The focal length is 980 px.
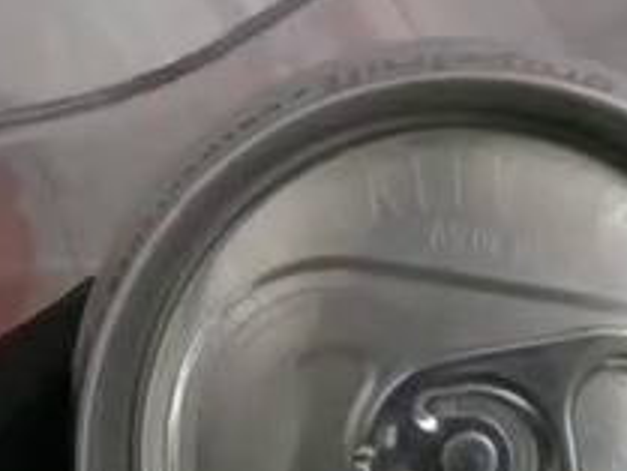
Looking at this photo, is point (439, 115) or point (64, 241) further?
point (64, 241)

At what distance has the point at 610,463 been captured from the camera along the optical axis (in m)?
0.080

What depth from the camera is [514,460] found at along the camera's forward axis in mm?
81

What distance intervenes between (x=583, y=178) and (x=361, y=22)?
13.4 centimetres

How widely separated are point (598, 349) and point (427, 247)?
0.64 inches

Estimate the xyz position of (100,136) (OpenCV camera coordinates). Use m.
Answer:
(-0.049, -0.023, 0.227)

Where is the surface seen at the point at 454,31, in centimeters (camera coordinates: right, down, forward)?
(3.0, -4.3, 20.3)

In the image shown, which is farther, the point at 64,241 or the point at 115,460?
the point at 64,241

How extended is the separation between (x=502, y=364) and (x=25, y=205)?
172 mm

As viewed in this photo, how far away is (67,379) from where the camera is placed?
0.085 meters

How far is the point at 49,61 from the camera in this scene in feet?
0.753

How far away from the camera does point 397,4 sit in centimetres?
20.6

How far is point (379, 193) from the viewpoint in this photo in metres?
0.084

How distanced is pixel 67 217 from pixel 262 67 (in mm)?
58

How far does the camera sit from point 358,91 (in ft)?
0.265

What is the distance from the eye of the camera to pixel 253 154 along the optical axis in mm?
82

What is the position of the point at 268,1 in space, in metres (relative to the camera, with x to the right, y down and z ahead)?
(-0.010, -0.052, 0.214)

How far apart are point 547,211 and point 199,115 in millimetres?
147

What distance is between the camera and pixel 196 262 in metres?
0.084

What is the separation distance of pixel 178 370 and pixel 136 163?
146 mm
